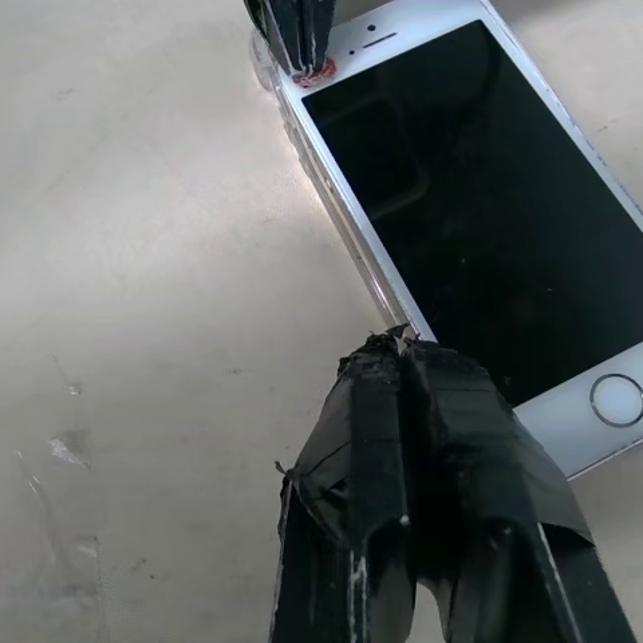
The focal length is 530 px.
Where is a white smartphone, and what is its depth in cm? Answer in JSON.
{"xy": [492, 231], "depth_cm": 11.2}
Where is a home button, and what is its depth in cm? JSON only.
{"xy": [616, 398], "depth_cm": 10.0}
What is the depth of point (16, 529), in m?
0.113
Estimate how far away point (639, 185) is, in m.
0.124
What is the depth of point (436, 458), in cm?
6.4
